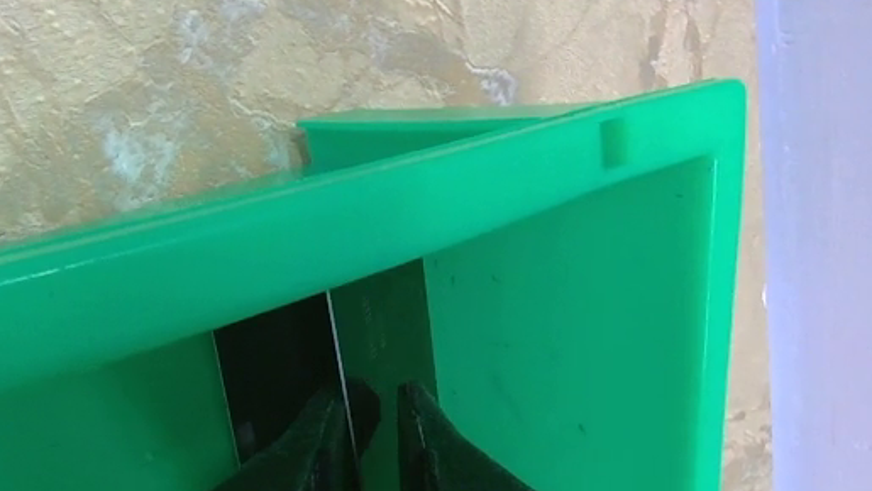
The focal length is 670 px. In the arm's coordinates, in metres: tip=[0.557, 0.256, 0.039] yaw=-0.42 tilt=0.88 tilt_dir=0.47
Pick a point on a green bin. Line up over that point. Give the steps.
Green bin: at (569, 329)
Where the gripper would land: (354, 385)
Error right in the picture ≈ 0.028 m
Error up in the picture ≈ 0.017 m
Picture right, in the arm's axes = (cos(yaw), sin(yaw)) = (cos(-0.42), sin(-0.42)) = (0.913, -0.408)
Picture up, in the arm's axes = (-sin(yaw), cos(yaw)) = (0.408, 0.913)
Move = error right × picture right + error up × picture up = 0.028 × (0.913, -0.408) + 0.017 × (0.408, 0.913) = (0.033, 0.004) m
Goal = tip + move = (0.557, 0.256) + (0.033, 0.004) = (0.590, 0.260) m
Distance to move = √(0.033² + 0.004²) = 0.033 m
Already lined up (within 0.02 m)? 0.033 ≥ 0.02, so no
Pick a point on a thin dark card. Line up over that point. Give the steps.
Thin dark card: at (378, 322)
Where the gripper would land: (354, 385)
Error right in the picture ≈ 0.010 m
Error up in the picture ≈ 0.013 m
Picture right, in the arm's axes = (cos(yaw), sin(yaw)) = (cos(-0.42), sin(-0.42)) = (0.913, -0.408)
Picture up, in the arm's axes = (-sin(yaw), cos(yaw)) = (0.408, 0.913)
Move = error right × picture right + error up × picture up = 0.010 × (0.913, -0.408) + 0.013 × (0.408, 0.913) = (0.014, 0.008) m
Goal = tip + move = (0.557, 0.256) + (0.014, 0.008) = (0.571, 0.264) m
Distance to move = √(0.014² + 0.008²) = 0.016 m
Already lined up (within 0.02 m)? 0.016 < 0.02, so yes
